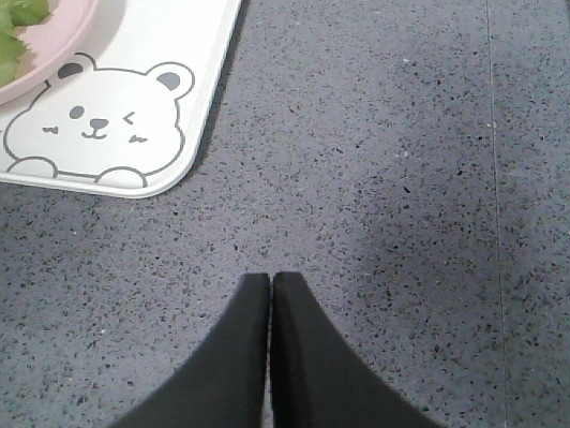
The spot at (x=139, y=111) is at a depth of 33.7 centimetres.
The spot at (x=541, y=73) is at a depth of 34.4 centimetres.
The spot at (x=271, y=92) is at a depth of 34.4 centimetres.
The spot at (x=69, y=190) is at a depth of 31.0 centimetres.
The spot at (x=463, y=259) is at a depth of 28.5 centimetres.
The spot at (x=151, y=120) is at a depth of 33.3 centimetres.
